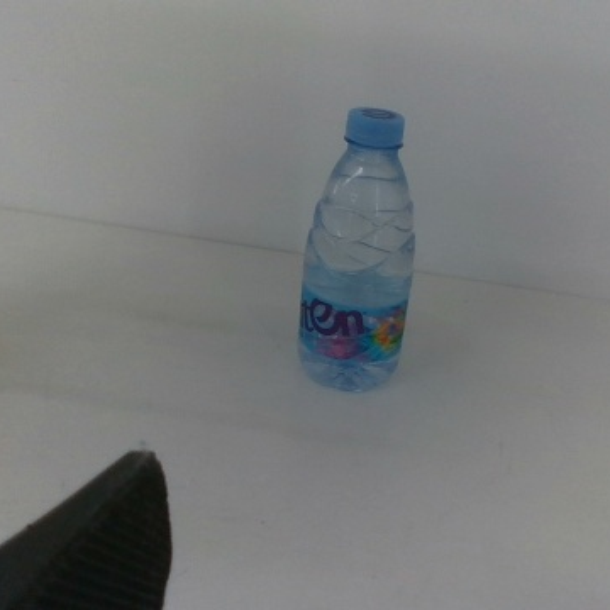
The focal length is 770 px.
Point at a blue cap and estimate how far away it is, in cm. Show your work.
Location: (375, 126)
Edges: (348, 124), (402, 131)
Size in the image = √((402 - 348)² + (131 - 124)²) = 54 px
Physical size ≈ 2.9 cm
Depth = focal length · physical size / size in the image = 770 · 2.9 / 54 = 41.4 cm
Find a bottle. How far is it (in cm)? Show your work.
Location: (360, 243)
Edges: (348, 391), (370, 108)
Size in the image = √((370 - 348)² + (391 - 108)²) = 284 px
Physical size ≈ 16.8 cm
Depth = focal length · physical size / size in the image = 770 · 16.8 / 284 = 45.5 cm
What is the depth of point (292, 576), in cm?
33.9
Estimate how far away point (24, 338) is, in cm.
47.8
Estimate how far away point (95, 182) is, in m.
0.651
